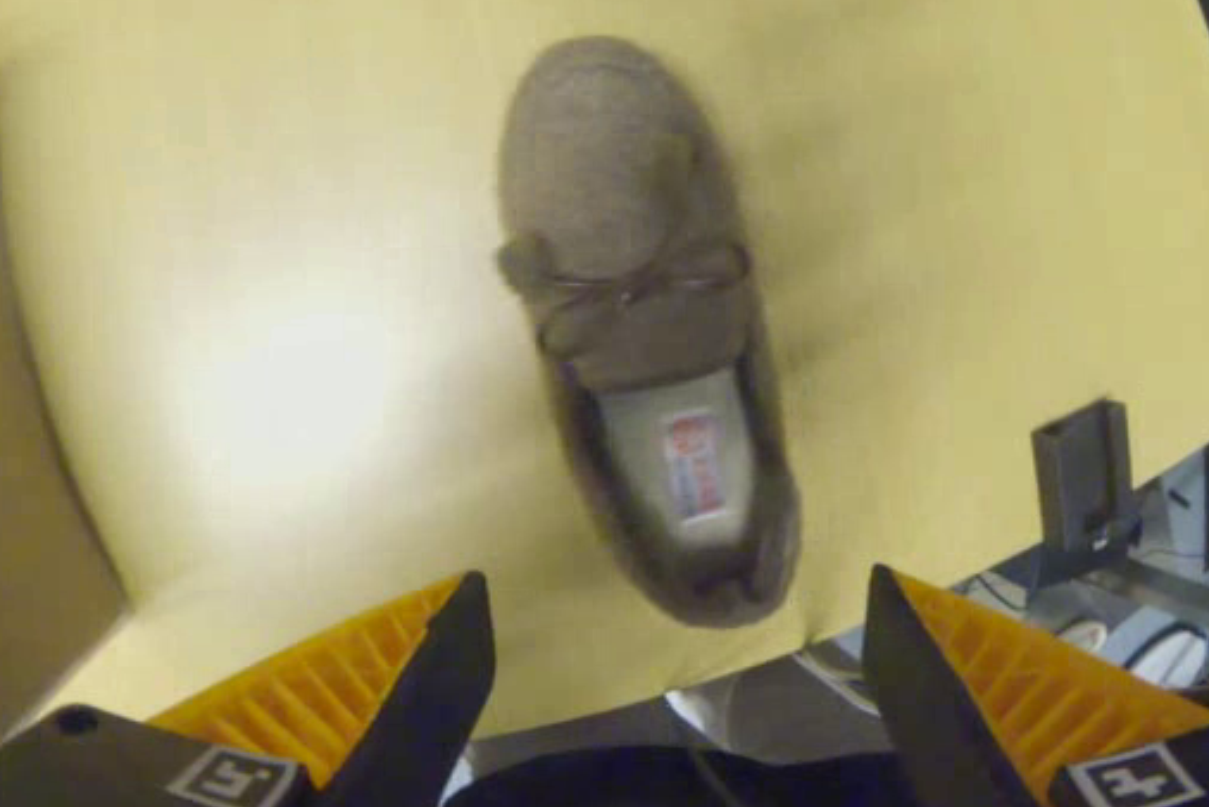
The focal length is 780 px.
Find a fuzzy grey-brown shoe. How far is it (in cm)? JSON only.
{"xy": [619, 210], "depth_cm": 24.5}
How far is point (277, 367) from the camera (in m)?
0.28
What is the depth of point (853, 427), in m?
0.34
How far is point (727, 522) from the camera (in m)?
0.26
